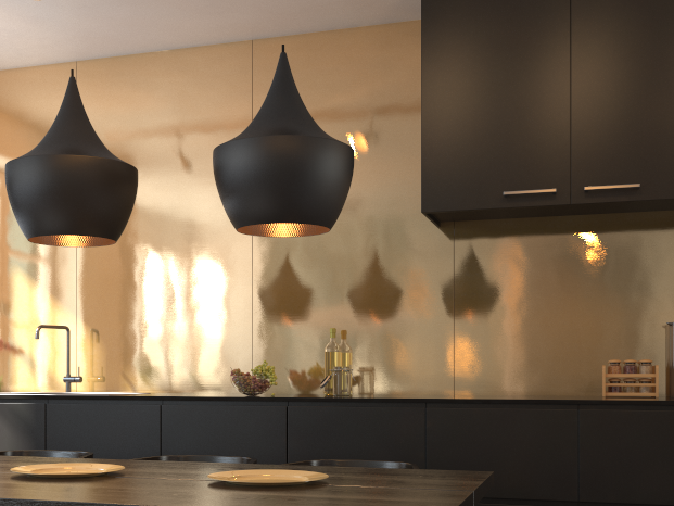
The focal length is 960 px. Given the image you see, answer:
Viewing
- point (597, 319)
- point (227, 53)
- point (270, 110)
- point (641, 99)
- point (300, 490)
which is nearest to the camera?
point (300, 490)

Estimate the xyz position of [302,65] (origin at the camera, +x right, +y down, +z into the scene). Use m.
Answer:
(-0.19, -0.98, 5.23)

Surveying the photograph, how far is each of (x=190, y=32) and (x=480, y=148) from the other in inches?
68.2

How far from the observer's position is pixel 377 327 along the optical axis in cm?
495

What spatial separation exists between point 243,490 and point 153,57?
349 centimetres

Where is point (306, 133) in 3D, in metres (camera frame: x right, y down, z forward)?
(-0.09, -0.33, 2.70)

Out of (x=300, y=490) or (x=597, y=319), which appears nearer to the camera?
(x=300, y=490)

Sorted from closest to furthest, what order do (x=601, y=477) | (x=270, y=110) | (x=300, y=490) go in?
(x=300, y=490) < (x=270, y=110) < (x=601, y=477)

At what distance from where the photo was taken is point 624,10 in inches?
172

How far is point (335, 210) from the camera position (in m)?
2.77

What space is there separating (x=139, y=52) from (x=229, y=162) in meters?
3.02

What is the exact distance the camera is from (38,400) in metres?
4.65

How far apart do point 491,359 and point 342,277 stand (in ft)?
2.86

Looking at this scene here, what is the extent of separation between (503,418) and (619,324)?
37.4 inches

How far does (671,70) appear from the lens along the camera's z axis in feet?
14.1

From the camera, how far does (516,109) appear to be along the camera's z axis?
4.43 m

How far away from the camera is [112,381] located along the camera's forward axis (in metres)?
5.30

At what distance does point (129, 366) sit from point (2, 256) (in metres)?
1.06

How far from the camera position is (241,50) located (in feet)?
17.5

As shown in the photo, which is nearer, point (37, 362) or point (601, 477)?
point (601, 477)

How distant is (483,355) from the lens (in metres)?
4.80

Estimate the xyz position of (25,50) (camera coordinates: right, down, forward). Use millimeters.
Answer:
(-1731, -1119, 5392)

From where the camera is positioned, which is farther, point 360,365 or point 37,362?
point 37,362
